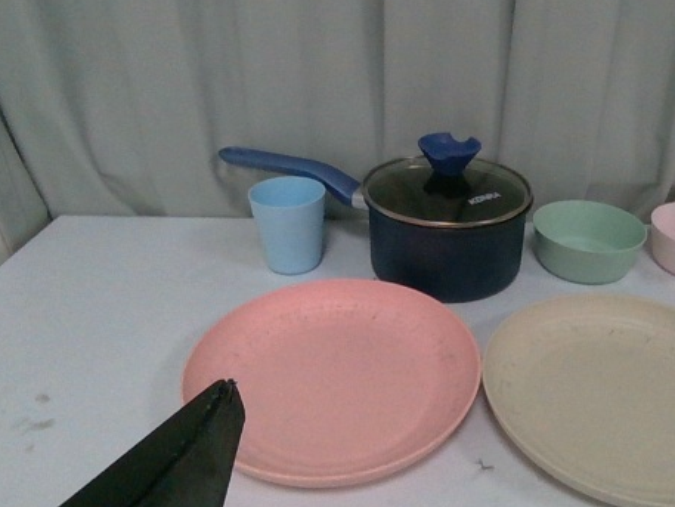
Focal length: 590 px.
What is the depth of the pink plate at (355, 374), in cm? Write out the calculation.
Real size ≈ 22.1 cm
Edge pixels: (183, 383), (479, 383)
Size in pixels = 479 − 183 = 296 px
Depth = focal length × real size ÷ size in pixels = 590 × 22.1 ÷ 296 = 44.1 cm
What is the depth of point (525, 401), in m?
0.449
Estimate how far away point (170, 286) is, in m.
0.596
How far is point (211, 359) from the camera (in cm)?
46.9
